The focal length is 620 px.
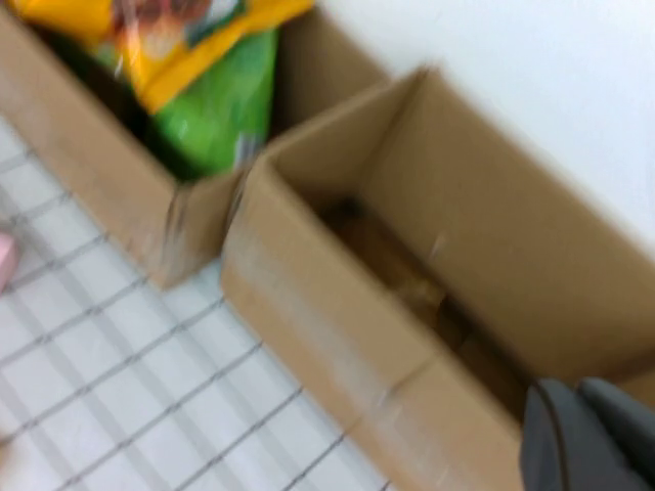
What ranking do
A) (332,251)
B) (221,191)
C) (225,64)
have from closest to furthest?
(332,251) → (221,191) → (225,64)

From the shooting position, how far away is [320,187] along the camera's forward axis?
48.8 cm

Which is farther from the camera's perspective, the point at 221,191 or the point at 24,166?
the point at 24,166

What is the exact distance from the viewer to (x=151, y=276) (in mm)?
488

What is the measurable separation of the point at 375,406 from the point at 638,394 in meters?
0.181

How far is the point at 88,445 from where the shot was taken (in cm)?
42.3

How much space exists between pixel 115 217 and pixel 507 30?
12.34 inches

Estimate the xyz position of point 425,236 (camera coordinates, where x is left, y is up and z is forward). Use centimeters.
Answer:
(-8.6, 1.9, 53.6)

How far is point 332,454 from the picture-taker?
1.538 feet

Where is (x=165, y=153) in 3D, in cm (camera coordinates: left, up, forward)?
(12.9, 8.4, 50.0)

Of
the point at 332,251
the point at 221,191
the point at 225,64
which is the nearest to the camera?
the point at 332,251

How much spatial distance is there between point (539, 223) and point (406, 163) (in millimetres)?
118

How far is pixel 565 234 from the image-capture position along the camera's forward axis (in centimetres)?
43.3

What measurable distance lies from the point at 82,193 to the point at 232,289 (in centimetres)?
14.5

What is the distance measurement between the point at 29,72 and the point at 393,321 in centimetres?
28.3

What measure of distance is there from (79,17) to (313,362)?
10.96 inches

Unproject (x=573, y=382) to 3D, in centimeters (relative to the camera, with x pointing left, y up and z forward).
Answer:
(-19.8, -9.9, 50.1)

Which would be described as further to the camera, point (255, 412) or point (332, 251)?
point (255, 412)

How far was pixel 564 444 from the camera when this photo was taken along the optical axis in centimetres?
9.1

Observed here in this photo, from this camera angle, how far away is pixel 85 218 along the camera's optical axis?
1.653 feet

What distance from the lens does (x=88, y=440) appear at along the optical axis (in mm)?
425

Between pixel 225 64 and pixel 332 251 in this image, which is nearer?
pixel 332 251

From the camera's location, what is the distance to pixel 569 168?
1.416 ft
